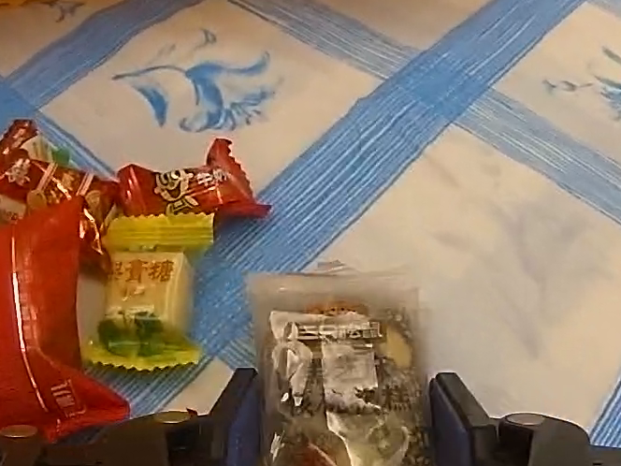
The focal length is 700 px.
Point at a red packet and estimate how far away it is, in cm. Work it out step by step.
Pixel: (220, 192)
Edge pixels: (117, 186), (247, 177)
Size in the image = sqrt((247 - 117)**2 + (186 - 177)**2) = 130 px
Physical size ~ 3.8 cm
Depth = focal length * physical size / size in the image = 700 * 3.8 / 130 = 20.5 cm
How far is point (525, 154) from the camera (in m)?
0.23
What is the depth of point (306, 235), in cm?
20.5
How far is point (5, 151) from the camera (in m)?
0.19
